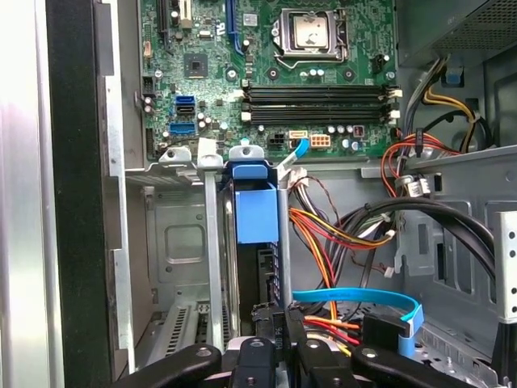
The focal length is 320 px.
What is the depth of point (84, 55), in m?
0.135
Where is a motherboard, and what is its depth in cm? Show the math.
Position in the image: (266, 73)
Edges: (142, 80), (395, 77)
Size in pixels = √((395 - 142)² + (80 - 77)²) = 253 px
Actual size ≈ 24.6 cm
Depth = focal length · actual size / size in pixels = 320 · 24.6 / 253 = 31.1 cm
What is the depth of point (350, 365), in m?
0.107
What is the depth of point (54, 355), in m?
0.131
